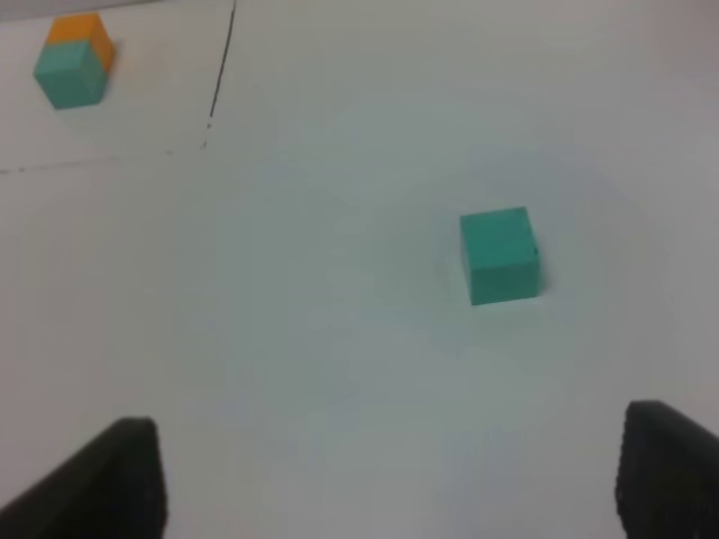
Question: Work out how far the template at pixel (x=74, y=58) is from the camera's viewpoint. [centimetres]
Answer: 57.2

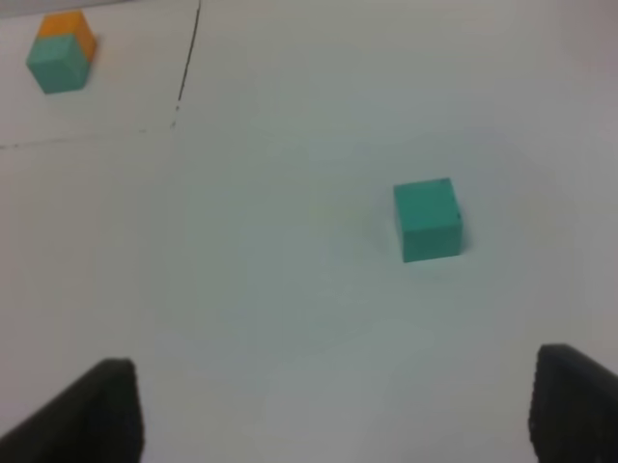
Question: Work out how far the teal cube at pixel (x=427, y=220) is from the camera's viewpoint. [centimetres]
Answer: 39.5

